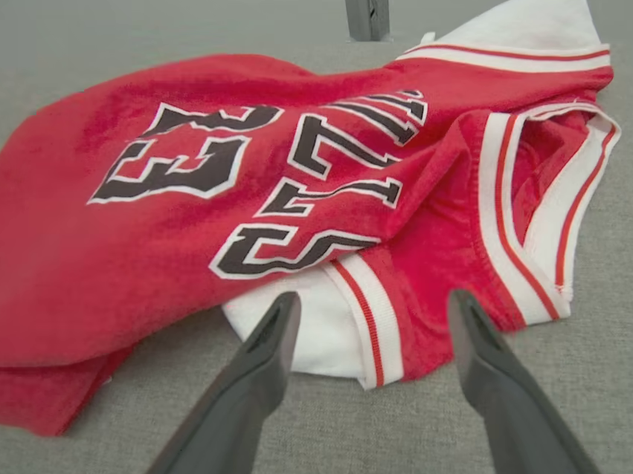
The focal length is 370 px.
Query: The garment at pixel (x=79, y=255) is how far from the camera in millimetres? Leave out the unit.
Result: 142
Query: For this image, determine the depth of the spot at (x=529, y=54). Report lengths in millimetres. Leave out the unit.
Result: 233
Query: What's the distance to the spot at (x=299, y=125) from the camera position in millimetres? Leave out the unit.
Result: 166
Query: I want to know how far the spot at (x=443, y=157) is from the camera. Report lengths in millimetres. Leave out the unit.
Result: 166
Query: Need depth of the spot at (x=341, y=384) from the camera. Report lengths in millimetres. Leave out the unit.
Result: 151
Query: The spot at (x=146, y=457) is how far from the spot at (x=341, y=384) in millimetres? Leave out the unit.
Result: 85
Query: So how far is the garment at pixel (x=79, y=255) from the spot at (x=443, y=157) in millimetres? Leave out the unit.
Result: 151
